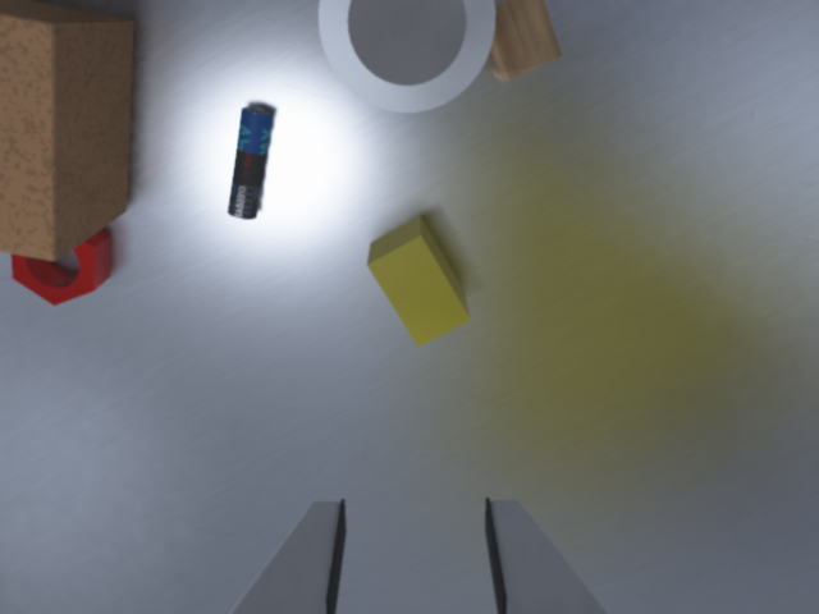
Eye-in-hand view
Q1. Lining up with the block near (521,39) — what's the left/right and up/down move for the gripper?
A1. Correction is 4.4cm right and 8.5cm up.

Q2. Would lining up on the box near (62,125) mean heading right? (yes/no)
A2. no

Q3. Gripper needs to go left or right to reach the battery near (250,163)?
A3. Left, judging by the image.

Q4. The battery near (250,163): does the gripper go up or down in its camera picture to point straight at it?
A4. That's a move up.

Q5. In this image, how far are the gripper's fingertips from pixel (667,99)?
A5. approx 26.0cm

Q6. How much lateral travel brings the tool tip in line with pixel (426,183)?
A6. Something like 0.7cm right.

Q7. What planar move lines the claw up with the bottle near (407,47), no forward motion?
A7. Shift 0.2cm left and 8.2cm up.

Q8. Does the end effector need a leftward or rightward shift to align with the nut near (63,280)?
A8. It's left for the nut near (63,280).

